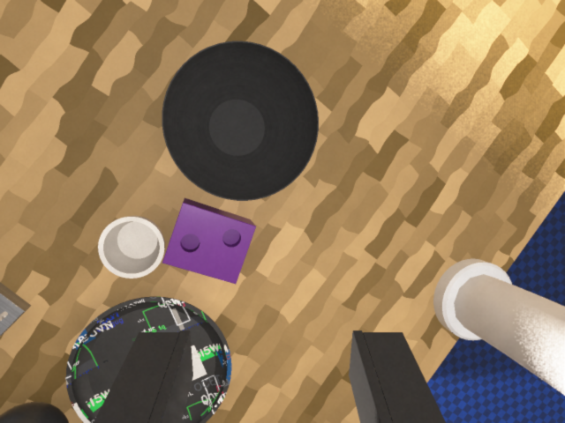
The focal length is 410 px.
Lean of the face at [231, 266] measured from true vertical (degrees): 90
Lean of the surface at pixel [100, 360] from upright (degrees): 90
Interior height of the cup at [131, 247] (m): 0.03
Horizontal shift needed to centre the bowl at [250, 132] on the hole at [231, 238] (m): 0.10
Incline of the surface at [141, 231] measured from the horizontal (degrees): 0
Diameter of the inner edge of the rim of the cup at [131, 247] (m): 0.05
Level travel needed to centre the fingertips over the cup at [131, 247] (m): 0.08
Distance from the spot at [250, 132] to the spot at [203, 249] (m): 0.12
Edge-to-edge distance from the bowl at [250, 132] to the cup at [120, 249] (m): 0.05
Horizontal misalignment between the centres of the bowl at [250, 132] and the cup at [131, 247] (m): 0.14
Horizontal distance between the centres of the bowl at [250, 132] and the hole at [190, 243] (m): 0.11
